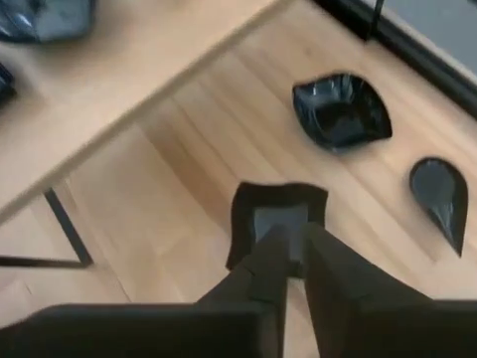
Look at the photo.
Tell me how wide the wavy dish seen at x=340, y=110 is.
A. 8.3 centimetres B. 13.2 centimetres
A
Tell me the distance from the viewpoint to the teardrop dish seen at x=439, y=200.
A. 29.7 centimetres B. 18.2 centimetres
A
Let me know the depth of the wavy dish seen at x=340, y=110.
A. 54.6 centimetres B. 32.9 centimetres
B
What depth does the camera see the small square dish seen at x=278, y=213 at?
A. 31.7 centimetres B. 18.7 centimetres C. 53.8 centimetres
A
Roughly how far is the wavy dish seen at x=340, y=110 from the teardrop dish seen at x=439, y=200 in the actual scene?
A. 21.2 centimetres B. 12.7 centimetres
B
